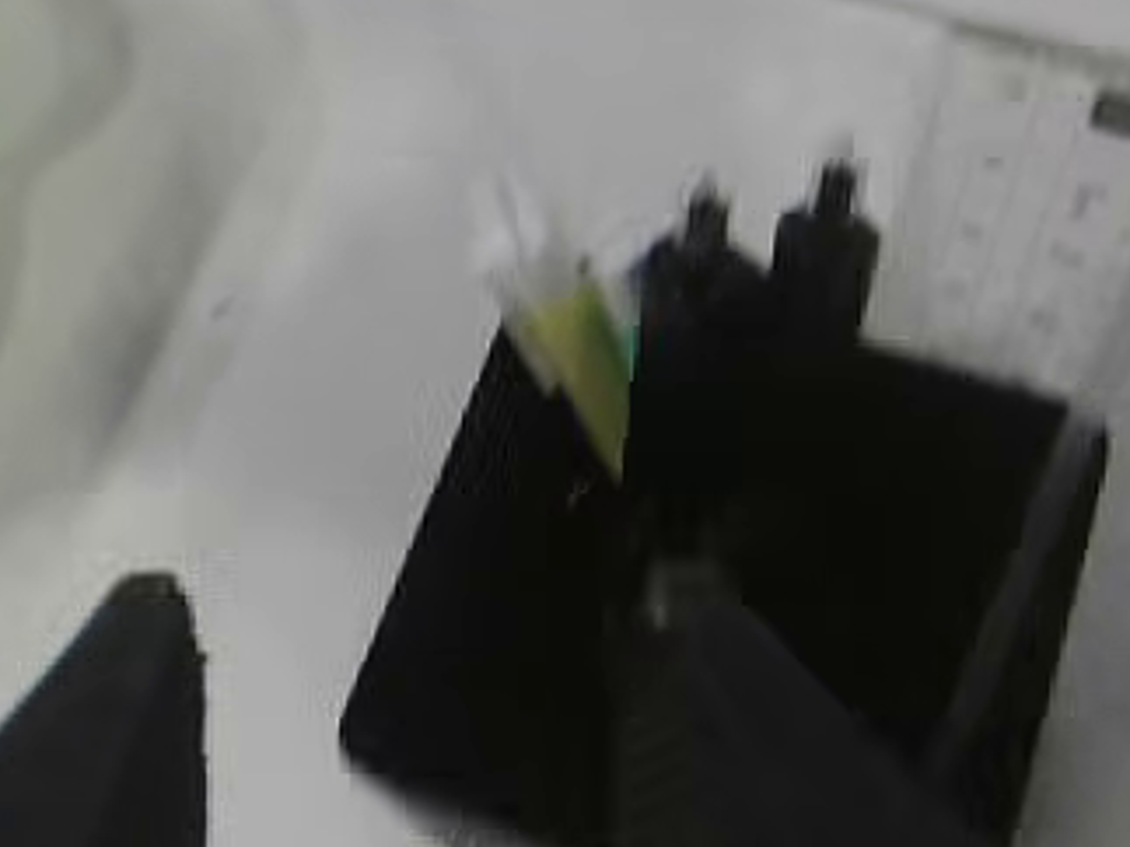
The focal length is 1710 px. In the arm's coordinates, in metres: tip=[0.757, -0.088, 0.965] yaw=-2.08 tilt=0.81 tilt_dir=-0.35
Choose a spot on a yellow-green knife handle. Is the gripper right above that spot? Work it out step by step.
Yellow-green knife handle: at (571, 344)
Spot straight below the gripper: (509, 740)
Offset right in the image ~ 0.010 m
Offset up in the image ~ 0.046 m
Image right, in the arm's axes = (cos(yaw), sin(yaw)) = (cos(-2.08), sin(-2.08)) = (-0.487, -0.873)
Image up, in the arm's axes = (-sin(yaw), cos(yaw)) = (0.873, -0.487)
Move = offset right * image right + offset up * image up = 0.010 * (-0.487, -0.873) + 0.046 * (0.873, -0.487) = (0.035, -0.031) m
Target = tip + move = (0.757, -0.088) + (0.035, -0.031) = (0.792, -0.119) m
Distance to move = sqrt(0.035**2 + (-0.031)**2) = 0.047 m
Lined up (within 0.02 m)? 0.047 >= 0.02, so no
